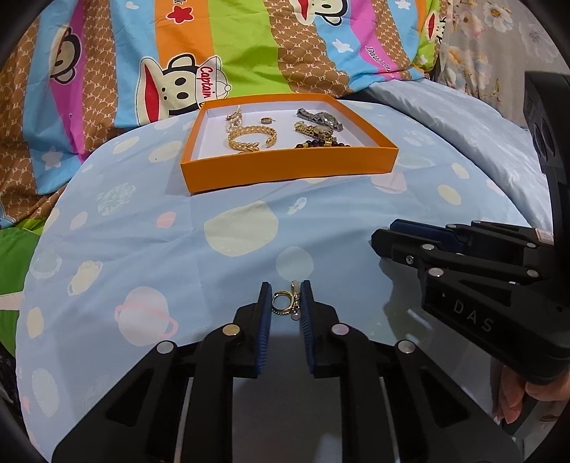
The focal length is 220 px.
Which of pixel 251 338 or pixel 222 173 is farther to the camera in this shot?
pixel 222 173

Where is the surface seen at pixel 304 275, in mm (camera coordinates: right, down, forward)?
(12, 28, 137)

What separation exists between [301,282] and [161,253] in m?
0.104

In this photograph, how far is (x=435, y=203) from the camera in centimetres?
18.5

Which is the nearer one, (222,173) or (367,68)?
(222,173)

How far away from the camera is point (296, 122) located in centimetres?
29.0

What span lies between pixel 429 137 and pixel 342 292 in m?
0.356

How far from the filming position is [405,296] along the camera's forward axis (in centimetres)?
12.4

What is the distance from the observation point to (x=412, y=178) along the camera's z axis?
21.1 cm

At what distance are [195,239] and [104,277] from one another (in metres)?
0.086

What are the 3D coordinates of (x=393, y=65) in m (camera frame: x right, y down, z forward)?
(0.347, -0.530, 0.487)

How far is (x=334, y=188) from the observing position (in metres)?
0.191

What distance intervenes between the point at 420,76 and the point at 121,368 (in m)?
1.087

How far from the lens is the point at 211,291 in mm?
128

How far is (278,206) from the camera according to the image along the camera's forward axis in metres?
0.176

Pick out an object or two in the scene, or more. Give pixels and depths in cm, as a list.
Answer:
- planet-print sheet (142, 249): 14.5 cm

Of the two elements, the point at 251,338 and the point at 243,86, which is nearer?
the point at 251,338

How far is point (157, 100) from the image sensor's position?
0.350 meters
